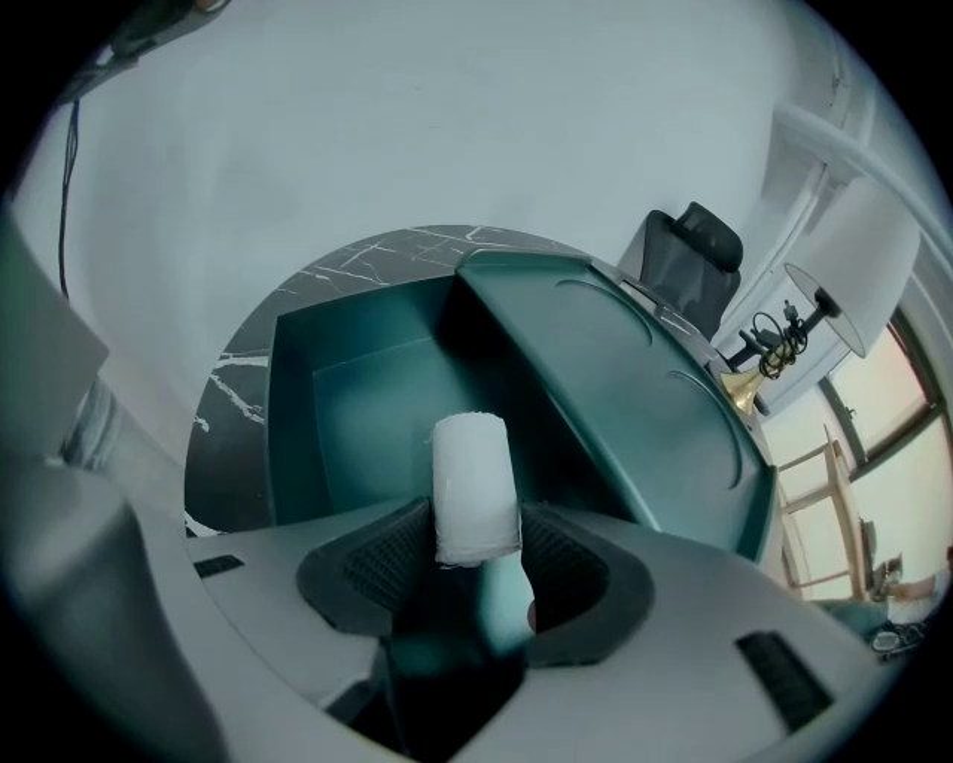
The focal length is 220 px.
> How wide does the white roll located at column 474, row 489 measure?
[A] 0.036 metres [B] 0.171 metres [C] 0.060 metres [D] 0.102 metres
[A] 0.036 metres
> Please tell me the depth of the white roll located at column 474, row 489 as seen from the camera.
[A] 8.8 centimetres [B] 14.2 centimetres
[A] 8.8 centimetres
